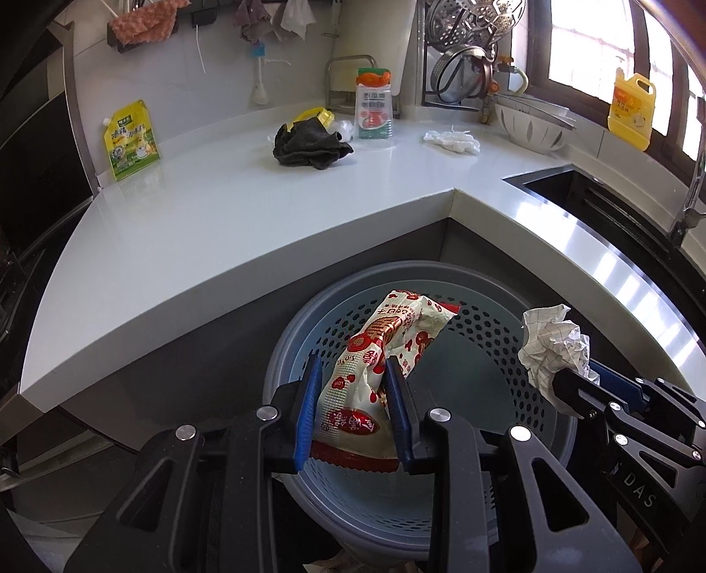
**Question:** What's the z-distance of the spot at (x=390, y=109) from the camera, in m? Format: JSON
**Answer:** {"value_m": 0.356}

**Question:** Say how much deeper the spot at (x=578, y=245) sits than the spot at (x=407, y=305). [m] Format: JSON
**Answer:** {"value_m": 0.058}

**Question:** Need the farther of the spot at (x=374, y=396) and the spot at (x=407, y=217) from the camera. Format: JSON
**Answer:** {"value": "spot at (x=407, y=217)"}

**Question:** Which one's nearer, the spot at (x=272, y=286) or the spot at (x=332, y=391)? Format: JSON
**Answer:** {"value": "spot at (x=332, y=391)"}

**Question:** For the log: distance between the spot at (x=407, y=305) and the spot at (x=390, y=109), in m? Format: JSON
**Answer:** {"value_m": 0.375}

